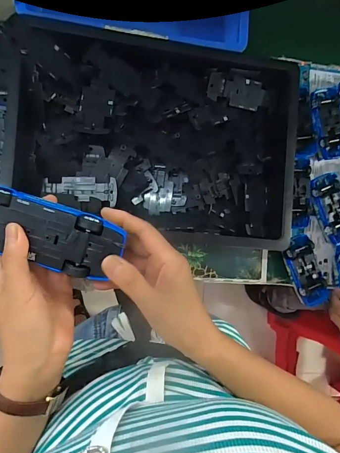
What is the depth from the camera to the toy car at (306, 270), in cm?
59.5
